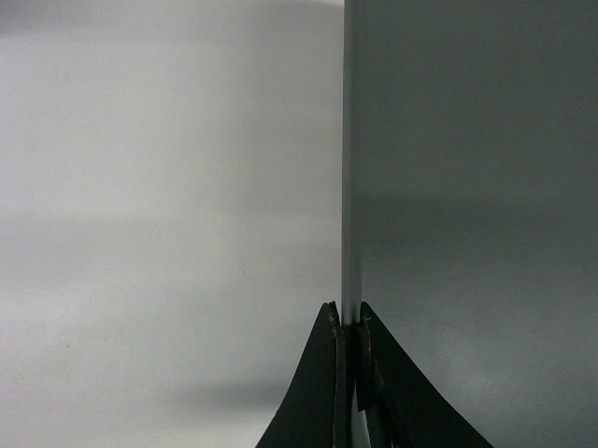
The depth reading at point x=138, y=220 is 20 centimeters.
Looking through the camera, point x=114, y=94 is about 21 centimeters away.
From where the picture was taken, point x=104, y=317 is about 18 centimeters away.
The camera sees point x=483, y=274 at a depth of 11 centimeters.
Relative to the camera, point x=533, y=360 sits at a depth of 11 centimeters.
